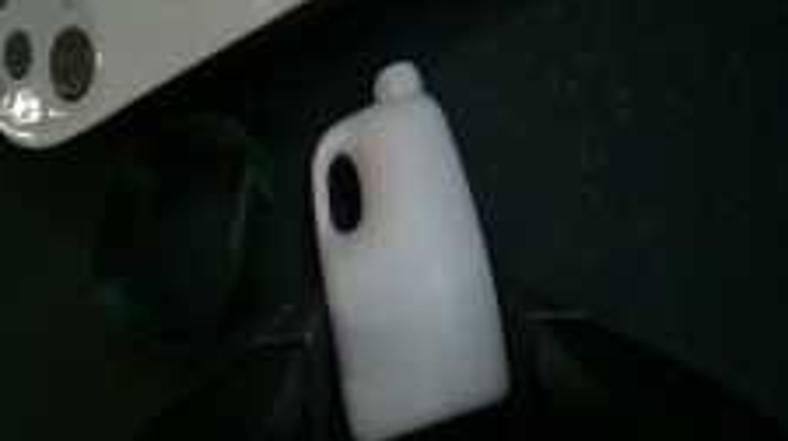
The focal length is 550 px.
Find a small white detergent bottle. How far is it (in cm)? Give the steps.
Position in the image: (411, 299)
Endpoints: (324, 264), (483, 237)
Size in the image = √((483 - 324)² + (264 - 237)²) = 161 px
Physical size ≈ 3.9 cm
Depth = focal length × physical size / size in the image = 550 × 3.9 / 161 = 13.3 cm
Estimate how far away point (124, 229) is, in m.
0.15
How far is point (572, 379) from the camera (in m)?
0.10
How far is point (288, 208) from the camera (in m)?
0.16
